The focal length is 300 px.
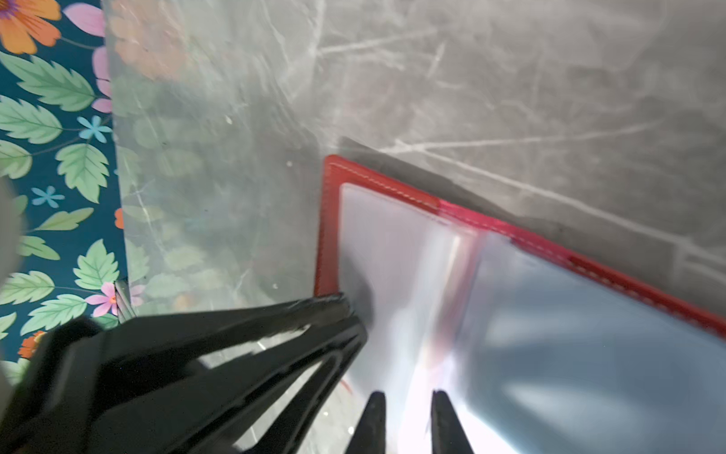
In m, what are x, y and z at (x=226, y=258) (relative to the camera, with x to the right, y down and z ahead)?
(-0.102, 0.022, 0.243)

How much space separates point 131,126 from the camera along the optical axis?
0.375 metres

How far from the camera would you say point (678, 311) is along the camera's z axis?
6.5cm

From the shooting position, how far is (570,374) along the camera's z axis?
0.081 m

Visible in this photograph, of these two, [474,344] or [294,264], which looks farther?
[294,264]

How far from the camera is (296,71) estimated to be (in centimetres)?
15.6

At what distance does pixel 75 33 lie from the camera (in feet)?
1.457

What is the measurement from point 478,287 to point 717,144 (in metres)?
0.067

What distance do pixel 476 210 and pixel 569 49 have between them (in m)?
0.049

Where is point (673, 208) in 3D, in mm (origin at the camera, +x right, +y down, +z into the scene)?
(75, -4, 65)

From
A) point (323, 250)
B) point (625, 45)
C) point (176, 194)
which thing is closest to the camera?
point (625, 45)

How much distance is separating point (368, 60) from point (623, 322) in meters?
0.120

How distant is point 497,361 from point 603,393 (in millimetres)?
30

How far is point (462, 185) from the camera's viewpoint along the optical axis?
0.334 feet

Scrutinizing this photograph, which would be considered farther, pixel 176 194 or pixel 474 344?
pixel 176 194

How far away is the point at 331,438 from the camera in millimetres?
177

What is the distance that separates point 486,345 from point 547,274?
32 millimetres

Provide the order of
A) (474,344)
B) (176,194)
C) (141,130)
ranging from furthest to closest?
(141,130)
(176,194)
(474,344)

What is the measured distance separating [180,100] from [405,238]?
0.240 metres

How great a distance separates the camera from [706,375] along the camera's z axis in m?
0.061

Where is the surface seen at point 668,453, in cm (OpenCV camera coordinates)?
(7.8, 5.4, 6.7)

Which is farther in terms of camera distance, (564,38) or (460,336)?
(460,336)

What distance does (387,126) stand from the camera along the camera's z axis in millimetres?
121
